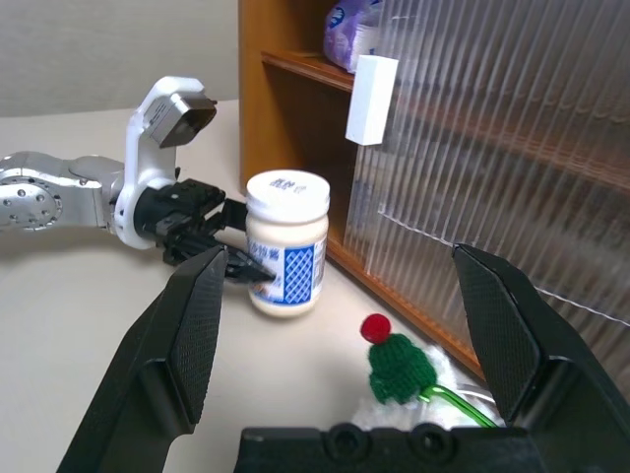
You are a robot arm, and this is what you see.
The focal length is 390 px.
Tell me by how much the spot at [65, 168] is farther from the camera than the spot at [382, 440]. In cm, please. Answer: 23.7 cm
Estimate the camera's range to the spot at [348, 264]. In cm, please. Answer: 33.2 cm
Would you say the spot at [539, 417] or the spot at [276, 41] is farther from the camera? Answer: The spot at [276, 41]
Which is at less depth: the spot at [349, 83] or the spot at [193, 368]? Answer: The spot at [193, 368]
